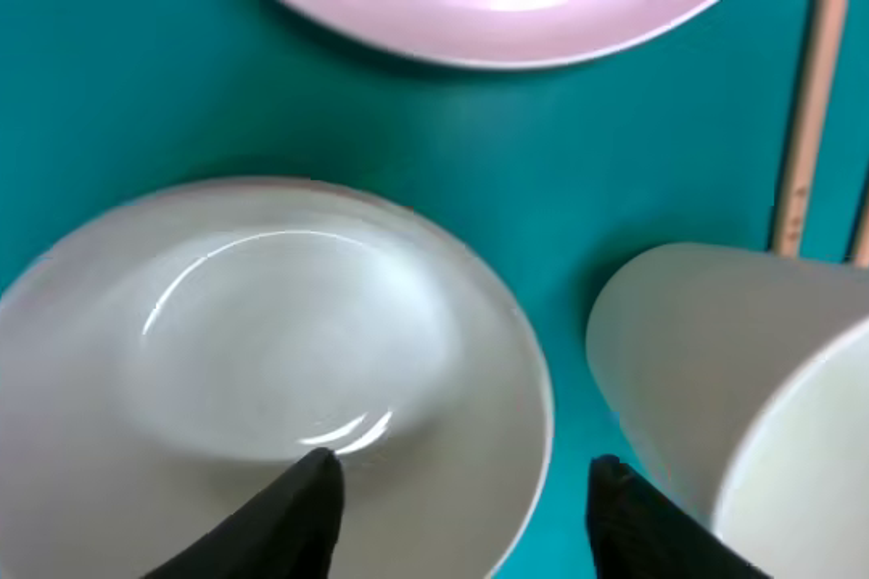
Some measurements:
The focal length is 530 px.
fingertips to the pale pink plate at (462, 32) along approach axis (millimeters)	74
gripper-frame up/down to the pale pink plate (millimeters; use signs: + is up)	+73
